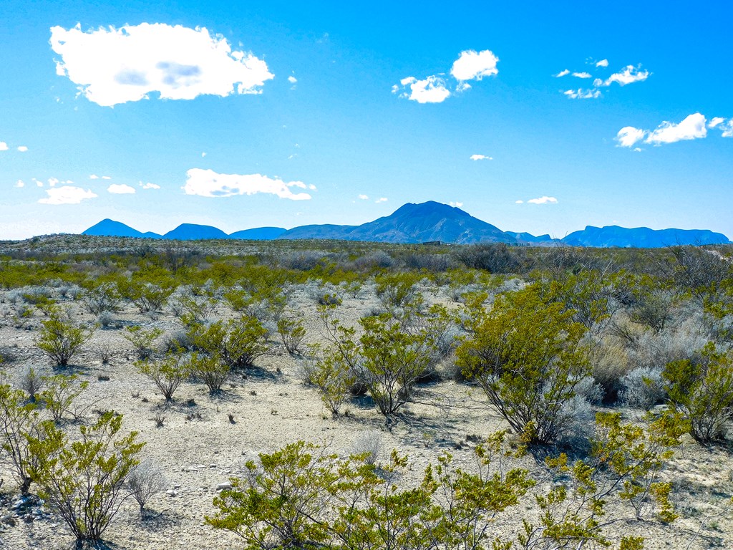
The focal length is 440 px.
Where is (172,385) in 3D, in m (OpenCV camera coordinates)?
(-3.35, 1.91, 7.53)

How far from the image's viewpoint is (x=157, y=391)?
25.8 ft

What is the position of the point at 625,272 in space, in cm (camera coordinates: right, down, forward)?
(849, -8, 1427)

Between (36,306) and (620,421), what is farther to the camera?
(36,306)

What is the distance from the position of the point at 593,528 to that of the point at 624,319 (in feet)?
30.4

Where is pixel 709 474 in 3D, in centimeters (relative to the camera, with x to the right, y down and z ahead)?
(381, 221, 484)

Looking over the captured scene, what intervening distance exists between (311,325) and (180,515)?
9.77 metres

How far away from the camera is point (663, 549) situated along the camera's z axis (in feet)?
12.0

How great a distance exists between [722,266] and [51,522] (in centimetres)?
1705

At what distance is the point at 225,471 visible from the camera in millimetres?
4930

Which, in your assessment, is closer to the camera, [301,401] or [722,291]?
[301,401]

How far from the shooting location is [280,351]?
11.2 metres

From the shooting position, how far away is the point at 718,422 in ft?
18.2

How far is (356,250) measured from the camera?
46.9 m

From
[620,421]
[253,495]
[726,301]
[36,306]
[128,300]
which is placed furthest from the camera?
[128,300]

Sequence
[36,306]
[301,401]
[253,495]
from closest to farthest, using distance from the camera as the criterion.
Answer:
[253,495], [301,401], [36,306]

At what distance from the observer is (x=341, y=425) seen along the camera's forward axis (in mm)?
6496

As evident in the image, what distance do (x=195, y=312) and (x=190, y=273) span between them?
9.33m

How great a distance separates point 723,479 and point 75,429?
7.91 metres

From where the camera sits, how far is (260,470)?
484cm

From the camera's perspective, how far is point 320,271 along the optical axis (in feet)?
85.7

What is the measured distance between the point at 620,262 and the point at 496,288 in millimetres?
10127

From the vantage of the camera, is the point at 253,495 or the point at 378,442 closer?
the point at 253,495
